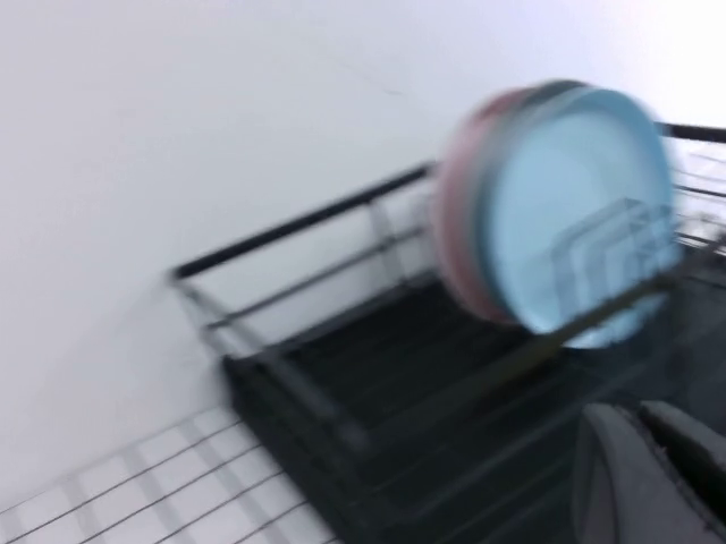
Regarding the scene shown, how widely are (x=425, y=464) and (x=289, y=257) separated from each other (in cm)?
23.2

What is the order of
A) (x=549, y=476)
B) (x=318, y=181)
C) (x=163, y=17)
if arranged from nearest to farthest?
(x=549, y=476) → (x=163, y=17) → (x=318, y=181)

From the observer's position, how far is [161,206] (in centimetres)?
53.6

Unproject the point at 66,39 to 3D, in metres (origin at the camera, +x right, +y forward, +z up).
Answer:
(-0.202, 0.469, 0.162)

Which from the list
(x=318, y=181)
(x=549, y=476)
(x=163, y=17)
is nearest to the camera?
(x=549, y=476)

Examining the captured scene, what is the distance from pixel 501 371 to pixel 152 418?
1.070 ft

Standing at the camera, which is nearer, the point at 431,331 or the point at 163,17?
the point at 163,17

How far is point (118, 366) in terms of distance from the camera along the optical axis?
0.550m

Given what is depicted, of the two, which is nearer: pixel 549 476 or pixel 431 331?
pixel 549 476

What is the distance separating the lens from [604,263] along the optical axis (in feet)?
1.700

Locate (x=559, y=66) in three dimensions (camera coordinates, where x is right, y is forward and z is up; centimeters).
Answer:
(20.0, 71.6, 21.9)

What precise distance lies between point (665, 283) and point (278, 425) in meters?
0.288

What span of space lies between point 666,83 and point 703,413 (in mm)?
522

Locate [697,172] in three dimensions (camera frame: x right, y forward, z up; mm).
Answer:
(364, 764, 116)

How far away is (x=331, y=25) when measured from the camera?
57.0 centimetres

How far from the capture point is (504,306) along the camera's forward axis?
477mm

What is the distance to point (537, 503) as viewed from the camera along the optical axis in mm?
411

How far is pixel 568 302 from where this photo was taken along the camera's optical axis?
1.660ft

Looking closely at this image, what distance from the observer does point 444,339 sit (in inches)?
24.05

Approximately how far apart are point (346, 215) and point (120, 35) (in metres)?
0.239

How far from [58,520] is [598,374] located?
0.407m

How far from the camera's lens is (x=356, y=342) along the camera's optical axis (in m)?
0.631

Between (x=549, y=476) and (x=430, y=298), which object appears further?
(x=430, y=298)
